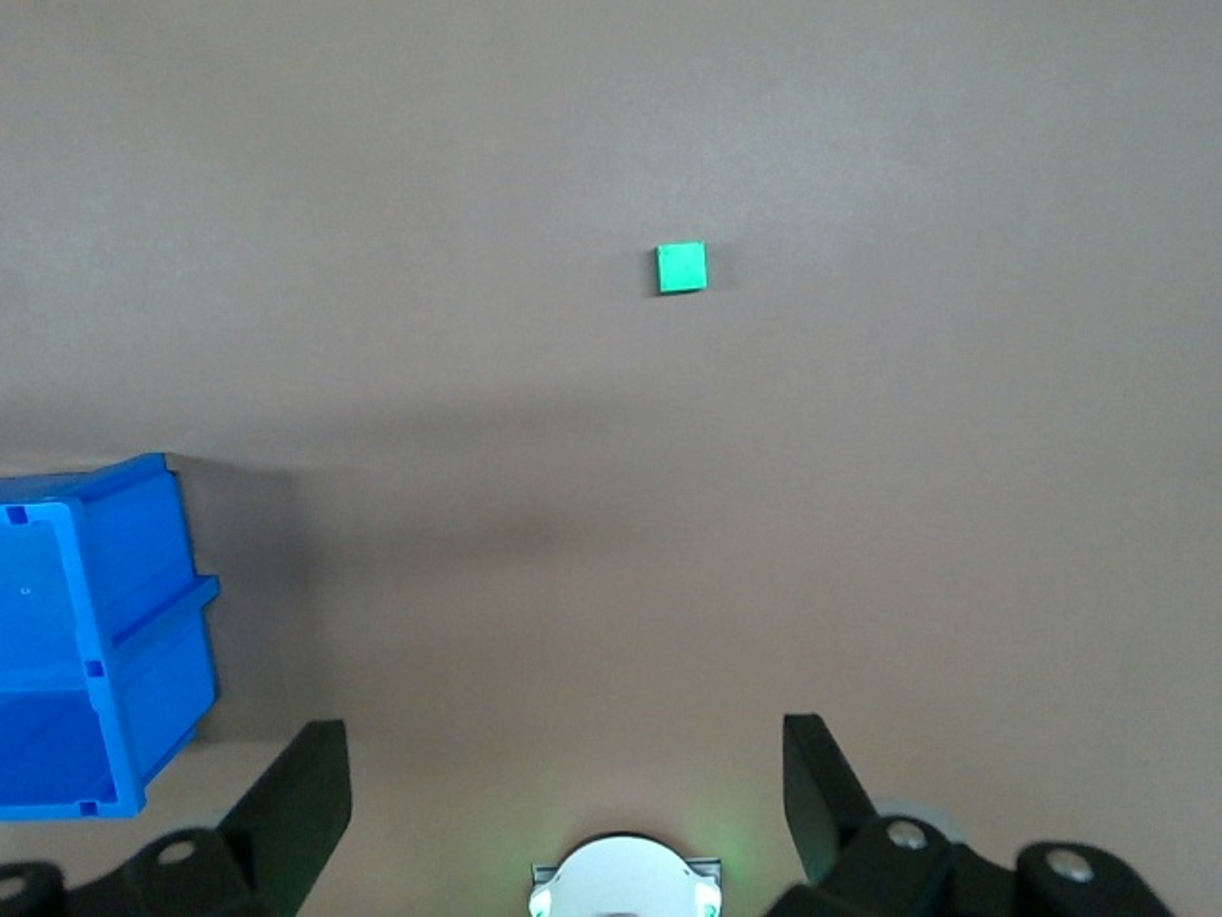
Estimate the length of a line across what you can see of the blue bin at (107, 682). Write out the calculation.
Physical span ≈ 26.3 cm
Edge pixels: (108, 469), (108, 814)
Span in the image = 814 - 469 = 345 px
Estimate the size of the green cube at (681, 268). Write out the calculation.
Physical span ≈ 3.5 cm
Edge pixels: (681, 243), (681, 291)
Span in the image = 291 - 243 = 48 px
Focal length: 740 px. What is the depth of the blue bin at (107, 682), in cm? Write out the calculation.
Depth = focal length × physical span / span in the image = 740 × 26.3 / 345 = 56.4 cm
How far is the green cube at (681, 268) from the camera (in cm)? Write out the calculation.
Depth = focal length × physical span / span in the image = 740 × 3.5 / 48 = 54.0 cm
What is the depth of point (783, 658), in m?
0.67
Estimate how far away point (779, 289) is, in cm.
58.7
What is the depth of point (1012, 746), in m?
0.68
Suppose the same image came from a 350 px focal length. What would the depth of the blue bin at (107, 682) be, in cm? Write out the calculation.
Depth = focal length × physical span / span in the image = 350 × 26.3 / 345 = 26.7 cm
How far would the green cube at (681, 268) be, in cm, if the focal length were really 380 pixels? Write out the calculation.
Depth = focal length × physical span / span in the image = 380 × 3.5 / 48 = 27.7 cm
